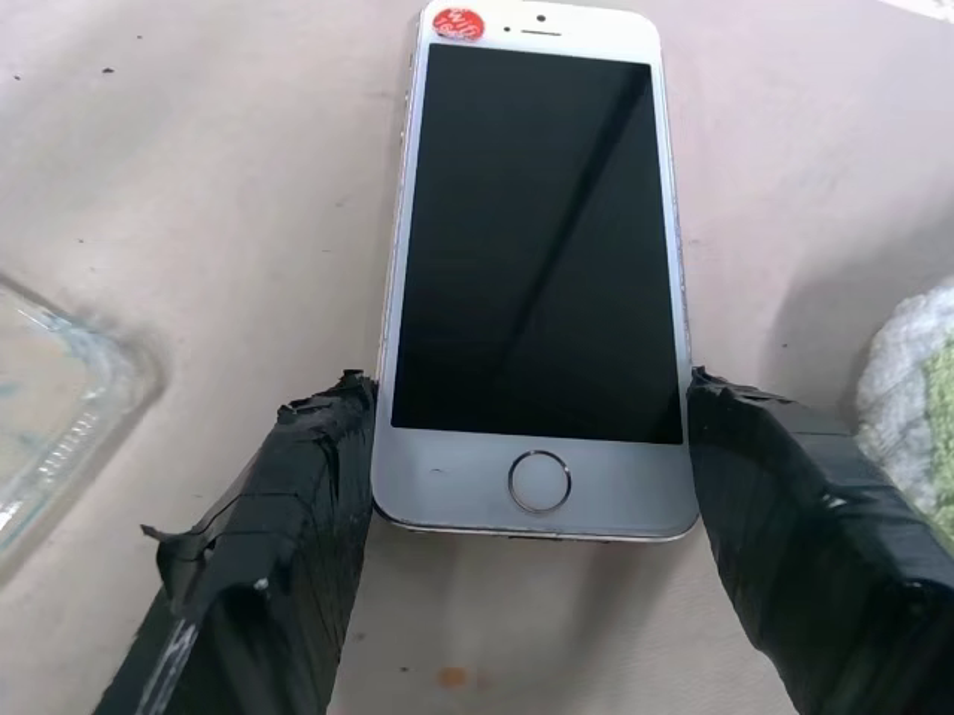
Q: Would the white smartphone have a bigger row number than the round home button at (538,480) in an image array where row 0 is the top?
A: No.
Q: If a scanner read this picture from top to bottom, which of the round home button at (538,480) or the white smartphone would get scanned last?
A: The round home button.
